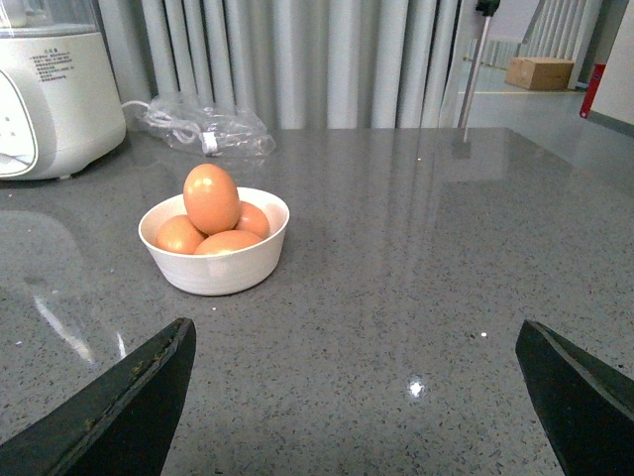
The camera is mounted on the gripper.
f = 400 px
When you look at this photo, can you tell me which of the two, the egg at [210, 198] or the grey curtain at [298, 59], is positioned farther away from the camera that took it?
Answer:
the grey curtain
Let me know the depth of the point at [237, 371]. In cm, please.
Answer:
around 24.9 cm
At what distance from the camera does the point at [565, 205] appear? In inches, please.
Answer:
around 17.8 in
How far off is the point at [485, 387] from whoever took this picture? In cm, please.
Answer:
around 23.7 cm
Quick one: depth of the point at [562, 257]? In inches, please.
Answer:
around 14.2 in
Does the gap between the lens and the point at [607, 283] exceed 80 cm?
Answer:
no
